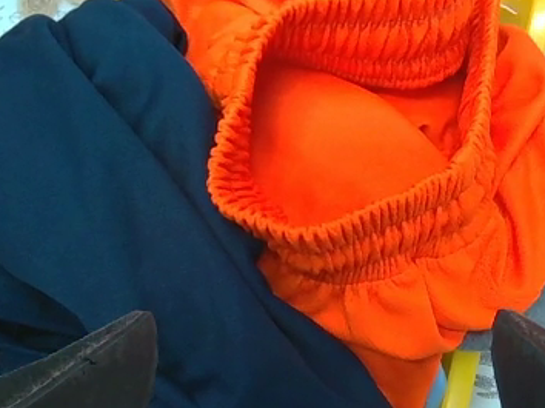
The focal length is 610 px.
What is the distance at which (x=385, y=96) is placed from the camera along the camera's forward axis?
26.2 centimetres

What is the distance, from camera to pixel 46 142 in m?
0.23

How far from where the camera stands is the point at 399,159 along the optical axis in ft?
0.78

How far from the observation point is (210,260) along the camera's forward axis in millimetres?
215

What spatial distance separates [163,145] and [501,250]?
0.454 ft

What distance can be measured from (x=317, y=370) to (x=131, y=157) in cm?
10.6

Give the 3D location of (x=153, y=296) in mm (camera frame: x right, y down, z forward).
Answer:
(-42, 33, 218)

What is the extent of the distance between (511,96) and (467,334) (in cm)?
10.8

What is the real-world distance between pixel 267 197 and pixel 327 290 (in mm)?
43

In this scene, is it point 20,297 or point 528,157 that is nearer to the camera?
point 20,297

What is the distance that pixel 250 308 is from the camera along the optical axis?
21.6 cm

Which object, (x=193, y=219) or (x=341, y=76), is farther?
(x=341, y=76)

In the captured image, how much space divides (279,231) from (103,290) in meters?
0.07

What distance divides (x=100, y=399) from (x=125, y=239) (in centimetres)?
11.0

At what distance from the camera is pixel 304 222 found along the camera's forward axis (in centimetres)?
23.9

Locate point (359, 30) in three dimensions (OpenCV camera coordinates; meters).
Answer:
(0.033, -0.065, 0.229)

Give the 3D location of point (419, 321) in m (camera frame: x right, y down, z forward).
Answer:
(0.057, 0.046, 0.230)

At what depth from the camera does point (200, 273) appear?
215 mm

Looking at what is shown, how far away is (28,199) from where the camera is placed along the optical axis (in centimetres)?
22.4

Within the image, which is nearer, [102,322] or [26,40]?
[102,322]

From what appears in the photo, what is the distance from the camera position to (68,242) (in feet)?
0.72
